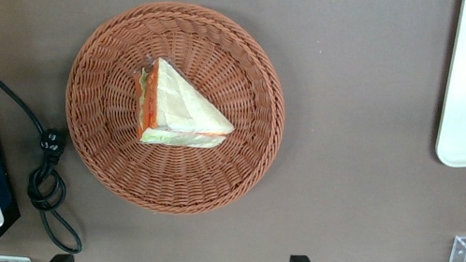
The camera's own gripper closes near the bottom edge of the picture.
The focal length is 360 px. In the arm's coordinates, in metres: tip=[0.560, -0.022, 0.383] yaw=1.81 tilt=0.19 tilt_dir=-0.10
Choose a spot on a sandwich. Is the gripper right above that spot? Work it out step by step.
Sandwich: at (177, 116)
Where the gripper would land: (218, 92)
Offset right in the image ≈ -0.045 m
Offset up in the image ≈ -0.010 m
Image right, in the arm's axes = (cos(yaw), sin(yaw)) = (cos(1.81), sin(1.81)) = (-0.237, 0.972)
Image up, in the arm's axes = (-sin(yaw), cos(yaw)) = (-0.972, -0.237)
Move = offset right · image right + offset up · image up = -0.045 · (-0.237, 0.972) + (-0.010) · (-0.972, -0.237) = (0.020, -0.041) m
Target = tip + move = (0.560, -0.022) + (0.020, -0.041) = (0.580, -0.063) m
Distance to move = √(0.020² + (-0.041)²) = 0.046 m
Lined up (within 0.02 m)? 0.046 ≥ 0.02, so no
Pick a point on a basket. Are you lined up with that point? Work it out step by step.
Basket: at (167, 179)
Where the gripper would land: (218, 92)
Offset right in the image ≈ -0.080 m
Offset up in the image ≈ -0.136 m
Image right, in the arm's axes = (cos(yaw), sin(yaw)) = (cos(1.81), sin(1.81)) = (-0.237, 0.972)
Image up, in the arm's axes = (-sin(yaw), cos(yaw)) = (-0.972, -0.237)
Move = offset right · image right + offset up · image up = -0.080 · (-0.237, 0.972) + (-0.136) · (-0.972, -0.237) = (0.151, -0.046) m
Target = tip + move = (0.560, -0.022) + (0.151, -0.046) = (0.711, -0.068) m
Distance to move = √(0.151² + (-0.046)²) = 0.158 m
Lined up (within 0.02 m)? 0.158 ≥ 0.02, so no
